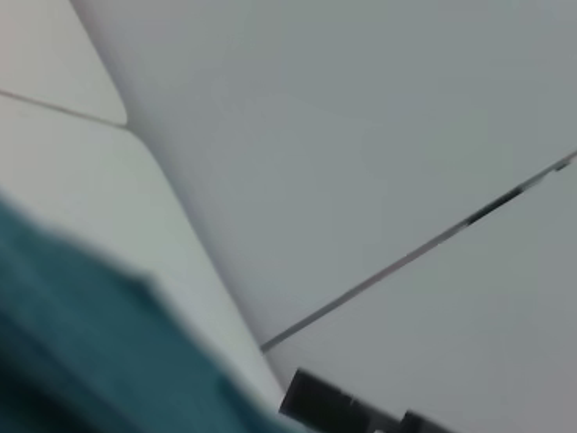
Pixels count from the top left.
### how far away is the spot at pixel (427, 210) from the camera in this shot
Give it in mm. A rough figure will do. Leave out the unit.
656

### Which is the more faraway one, the spot at pixel (111, 230) or the spot at pixel (379, 136)?
spot at pixel (379, 136)

### distance from camera to the spot at pixel (516, 25)? Give it in mm. A rough figure will do. Leave out the unit.
640

### Give me the depth of the spot at pixel (221, 329). Give it in mm. A rough figure will do. Leave out the unit.
638

### Quick sanity check: the spot at pixel (468, 349) more than 900mm out from the camera?
Nope.

### how far is it the spot at pixel (221, 329) to the spot at pixel (111, 230)
Give it in mm. A rough figure will do. Leave out the unit.
112

### Please give distance of the spot at pixel (468, 349) from the spot at pixel (379, 136). Give it in mm. A rough figure will do. Leave out the unit.
157

